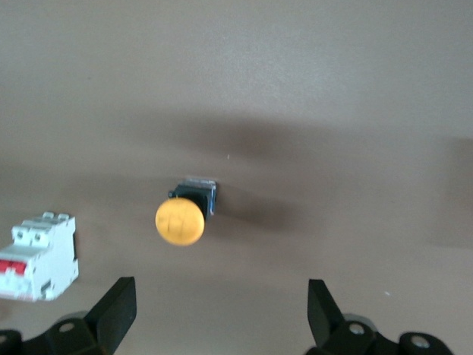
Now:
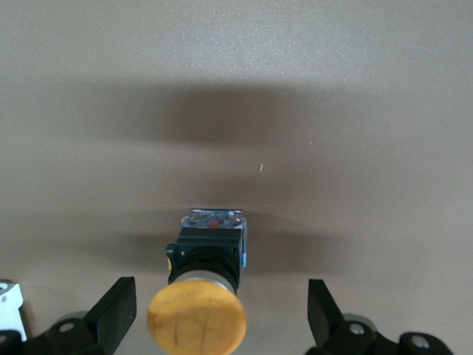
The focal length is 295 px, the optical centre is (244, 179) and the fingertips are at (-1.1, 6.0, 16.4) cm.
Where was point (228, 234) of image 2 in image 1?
[204, 189]
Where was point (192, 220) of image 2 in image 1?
[185, 182]
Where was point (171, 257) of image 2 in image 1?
[170, 197]
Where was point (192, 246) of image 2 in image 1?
[182, 193]
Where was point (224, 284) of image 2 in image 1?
[195, 204]
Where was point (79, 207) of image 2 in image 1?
[119, 172]
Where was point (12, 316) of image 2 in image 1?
[69, 239]
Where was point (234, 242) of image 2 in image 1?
[206, 193]
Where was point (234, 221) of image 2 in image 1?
[209, 185]
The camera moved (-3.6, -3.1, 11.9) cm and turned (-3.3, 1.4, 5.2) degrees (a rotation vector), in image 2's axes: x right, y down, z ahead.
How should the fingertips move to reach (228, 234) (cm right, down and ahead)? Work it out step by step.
In image 1: (204, 189)
Lens distortion: small
With the camera's turn undone = (204, 189) rotated by (3.3, -1.4, -5.2) degrees = (197, 176)
Shift in y = 176 − 234 = -58 px
Pixels from centre = 176 − 179 = -3 px
Depth = (focal length × move down − pixels from centre × move ahead) ÷ shift = (295 × (-3.1) − (-3) × 11.9) ÷ (-58) = (-914.5 − (-35.7)) ÷ (-58) = -878.8 ÷ (-58) = 15.2 cm
Right of the camera = (x − centre x) × depth ÷ focal length = (228 − 244) × 15.2 ÷ 295 = -0.8 cm
Down from the camera = (y − centre y) × depth ÷ focal length = (234 − 179) × 15.2 ÷ 295 = 2.8 cm
Offset = (right, down, depth) − fingertips = (-0.8, 2.8, 15.2) − (-1.1, 6.0, 16.4) = (0.3, -3.2, -1.2) cm
If I closed now, would that point be between the fingertips? no
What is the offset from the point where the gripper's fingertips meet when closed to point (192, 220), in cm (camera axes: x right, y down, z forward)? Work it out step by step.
In image 1: (185, 182)
Lens distortion: small
With the camera's turn undone = (185, 182) rotated by (3.3, -1.4, -5.2) degrees = (177, 171)
Shift in y = 171 − 220 = -49 px
Pixels from centre = 171 − 179 = -8 px
Depth = (focal length × move down − pixels from centre × move ahead) ÷ shift = (295 × (-3.1) − (-8) × 11.9) ÷ (-49) = (-914.5 − (-95.2)) ÷ (-49) = -819.3 ÷ (-49) = 16.7 cm
Right of the camera = (x − centre x) × depth ÷ focal length = (192 − 244) × 16.7 ÷ 295 = -2.9 cm
Down from the camera = (y − centre y) × depth ÷ focal length = (220 − 179) × 16.7 ÷ 295 = 2.3 cm
Offset = (right, down, depth) − fingertips = (-2.9, 2.3, 16.7) − (-1.1, 6.0, 16.4) = (-1.8, -3.7, 0.3) cm
If I closed now, would that point be between the fingertips? no
